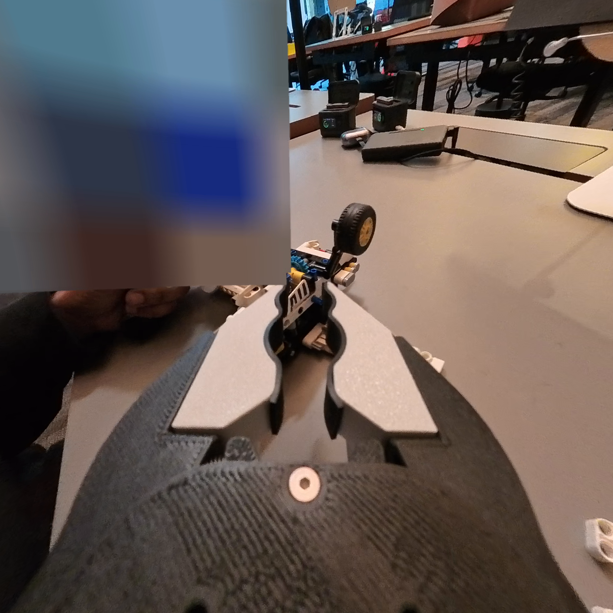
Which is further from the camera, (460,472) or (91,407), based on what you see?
(91,407)

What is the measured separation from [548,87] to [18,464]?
2.651 meters

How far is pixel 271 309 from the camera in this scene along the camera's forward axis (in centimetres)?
10.7

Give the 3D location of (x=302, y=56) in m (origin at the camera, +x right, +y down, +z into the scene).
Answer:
(-0.021, -1.218, 1.254)

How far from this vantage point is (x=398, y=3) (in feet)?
7.553

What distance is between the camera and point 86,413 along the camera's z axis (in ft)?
0.683

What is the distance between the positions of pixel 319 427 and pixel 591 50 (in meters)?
0.385

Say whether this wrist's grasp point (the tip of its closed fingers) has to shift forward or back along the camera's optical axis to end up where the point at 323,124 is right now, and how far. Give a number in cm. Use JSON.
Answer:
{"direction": "forward", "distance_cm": 43.1}

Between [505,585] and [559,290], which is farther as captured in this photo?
[559,290]

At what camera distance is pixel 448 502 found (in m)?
0.048

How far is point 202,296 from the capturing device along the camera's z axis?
0.284 meters

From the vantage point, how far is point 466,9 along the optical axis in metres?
1.451

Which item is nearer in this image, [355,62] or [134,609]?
[134,609]

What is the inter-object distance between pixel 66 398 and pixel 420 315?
49.8 cm

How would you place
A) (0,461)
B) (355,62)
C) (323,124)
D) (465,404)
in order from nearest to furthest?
(465,404) → (0,461) → (323,124) → (355,62)

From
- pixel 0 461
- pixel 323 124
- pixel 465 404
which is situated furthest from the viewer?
pixel 323 124

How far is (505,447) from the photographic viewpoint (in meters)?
0.146

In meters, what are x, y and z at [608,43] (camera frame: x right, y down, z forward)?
(0.246, -0.215, 0.210)

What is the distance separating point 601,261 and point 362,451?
30.2 cm

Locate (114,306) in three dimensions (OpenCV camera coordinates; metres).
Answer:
(-0.178, 0.000, 0.239)

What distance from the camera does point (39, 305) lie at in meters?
0.224

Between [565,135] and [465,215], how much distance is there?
0.934ft

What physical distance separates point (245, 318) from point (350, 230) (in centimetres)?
9.0

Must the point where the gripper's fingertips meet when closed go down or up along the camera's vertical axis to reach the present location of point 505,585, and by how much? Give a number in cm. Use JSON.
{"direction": "down", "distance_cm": 5.6}

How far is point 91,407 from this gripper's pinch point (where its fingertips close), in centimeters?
21.0

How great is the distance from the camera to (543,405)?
0.515 ft

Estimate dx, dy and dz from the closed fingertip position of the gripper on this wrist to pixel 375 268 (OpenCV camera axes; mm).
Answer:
(72, -25, 115)
